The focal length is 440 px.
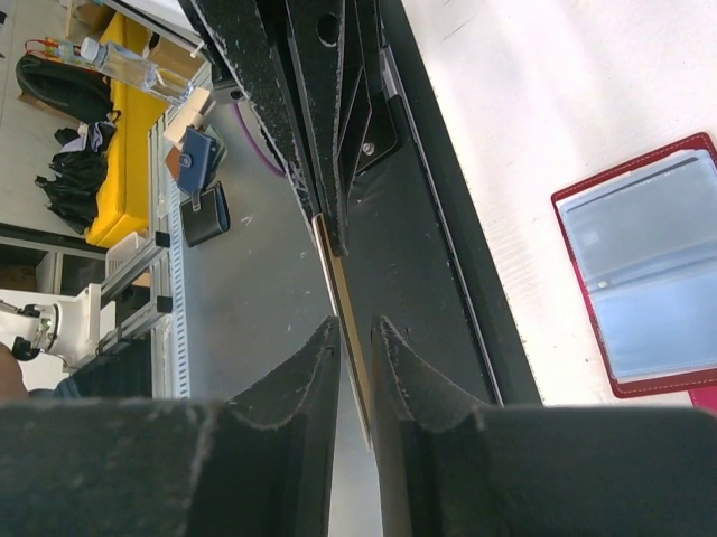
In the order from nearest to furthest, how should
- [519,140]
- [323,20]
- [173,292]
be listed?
[323,20]
[519,140]
[173,292]

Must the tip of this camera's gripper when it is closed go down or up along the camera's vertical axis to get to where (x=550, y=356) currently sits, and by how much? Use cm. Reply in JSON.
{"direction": "down", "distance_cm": 4.4}

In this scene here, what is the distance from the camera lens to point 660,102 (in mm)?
305

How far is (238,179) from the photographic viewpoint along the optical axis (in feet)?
2.161

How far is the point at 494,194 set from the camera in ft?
1.244

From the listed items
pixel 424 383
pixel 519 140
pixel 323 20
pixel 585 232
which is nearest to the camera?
pixel 424 383

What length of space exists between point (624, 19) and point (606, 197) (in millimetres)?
142

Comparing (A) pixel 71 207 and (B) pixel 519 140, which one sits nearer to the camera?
(B) pixel 519 140

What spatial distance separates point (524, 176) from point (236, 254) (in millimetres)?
413

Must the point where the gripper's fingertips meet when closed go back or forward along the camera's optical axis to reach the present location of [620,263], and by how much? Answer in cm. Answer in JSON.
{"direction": "forward", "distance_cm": 15.0}

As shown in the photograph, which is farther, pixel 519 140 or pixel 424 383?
pixel 519 140

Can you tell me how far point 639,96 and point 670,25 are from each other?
2.05 inches

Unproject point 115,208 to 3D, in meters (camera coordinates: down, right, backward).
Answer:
(-0.326, -1.210, -2.154)

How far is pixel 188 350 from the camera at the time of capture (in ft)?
2.210

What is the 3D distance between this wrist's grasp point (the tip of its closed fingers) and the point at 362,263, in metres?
0.315

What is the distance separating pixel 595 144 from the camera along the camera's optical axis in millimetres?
330

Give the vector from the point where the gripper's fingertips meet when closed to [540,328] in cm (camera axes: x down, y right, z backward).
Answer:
(2.4, 14.1, -18.6)

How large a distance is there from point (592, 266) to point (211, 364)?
51.0 cm

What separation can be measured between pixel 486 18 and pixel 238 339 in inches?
18.62

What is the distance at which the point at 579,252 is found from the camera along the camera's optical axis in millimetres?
318

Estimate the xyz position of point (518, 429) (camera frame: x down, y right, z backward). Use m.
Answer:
(0.012, 0.012, -0.032)

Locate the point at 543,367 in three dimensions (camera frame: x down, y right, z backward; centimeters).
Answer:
(7.1, 13.9, -32.9)

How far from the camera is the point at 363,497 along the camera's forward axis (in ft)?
1.358

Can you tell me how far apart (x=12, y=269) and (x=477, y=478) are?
3148mm

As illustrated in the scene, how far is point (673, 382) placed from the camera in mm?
269

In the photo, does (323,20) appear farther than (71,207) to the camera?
No

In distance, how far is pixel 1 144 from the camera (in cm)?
224.1
